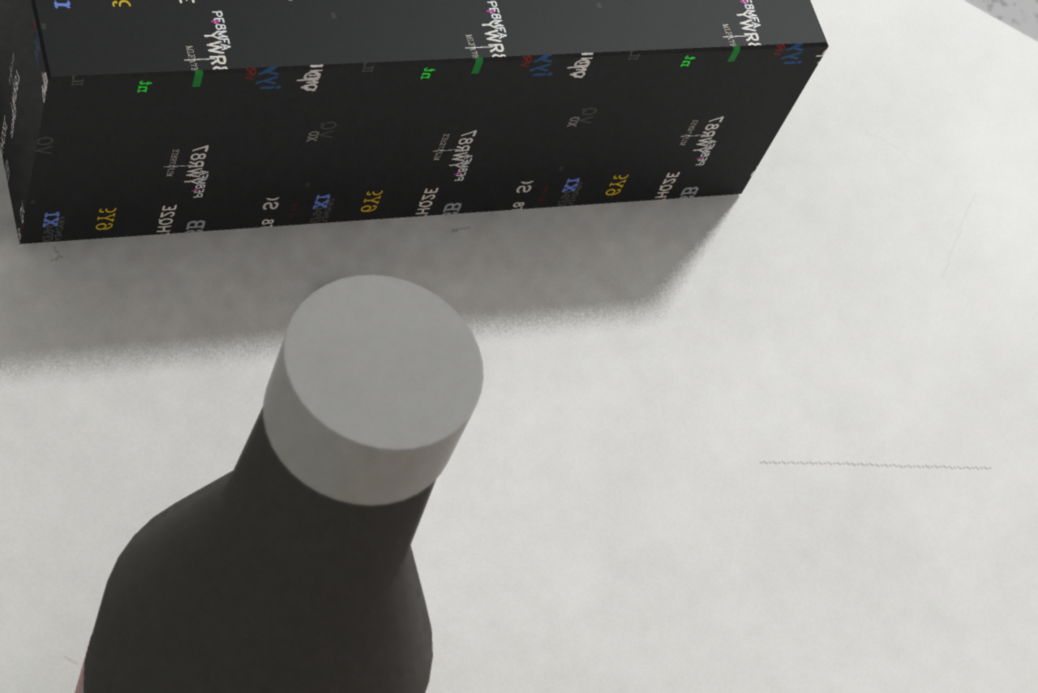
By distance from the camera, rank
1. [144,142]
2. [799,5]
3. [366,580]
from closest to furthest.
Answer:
[366,580] < [144,142] < [799,5]

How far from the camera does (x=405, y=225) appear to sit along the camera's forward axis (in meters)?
0.66

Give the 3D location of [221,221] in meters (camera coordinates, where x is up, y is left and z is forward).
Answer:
(0.033, 0.079, 0.636)

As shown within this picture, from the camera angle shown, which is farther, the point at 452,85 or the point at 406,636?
the point at 452,85

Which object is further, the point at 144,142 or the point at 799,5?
the point at 799,5

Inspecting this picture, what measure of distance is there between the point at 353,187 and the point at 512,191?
0.157 ft

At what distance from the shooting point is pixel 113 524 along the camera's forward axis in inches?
23.07

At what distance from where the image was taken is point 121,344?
61.4cm

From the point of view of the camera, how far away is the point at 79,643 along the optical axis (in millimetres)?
567

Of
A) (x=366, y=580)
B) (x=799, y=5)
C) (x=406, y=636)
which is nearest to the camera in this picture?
(x=366, y=580)

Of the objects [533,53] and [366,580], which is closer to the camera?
[366,580]

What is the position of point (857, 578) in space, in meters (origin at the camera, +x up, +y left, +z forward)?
(-0.061, -0.089, 0.636)

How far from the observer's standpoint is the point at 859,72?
0.73 metres

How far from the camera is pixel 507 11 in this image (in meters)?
0.61

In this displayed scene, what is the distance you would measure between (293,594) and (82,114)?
0.23 m

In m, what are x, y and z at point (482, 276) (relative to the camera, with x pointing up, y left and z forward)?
(0.019, 0.010, 0.656)

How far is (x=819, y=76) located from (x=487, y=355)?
15.7 centimetres

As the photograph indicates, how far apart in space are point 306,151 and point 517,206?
75mm

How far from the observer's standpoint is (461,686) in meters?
0.59

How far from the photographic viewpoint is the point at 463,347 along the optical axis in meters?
0.36

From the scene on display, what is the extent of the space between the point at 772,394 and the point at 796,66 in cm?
9.0

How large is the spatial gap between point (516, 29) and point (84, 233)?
0.406 feet

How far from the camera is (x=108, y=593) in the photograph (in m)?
0.42
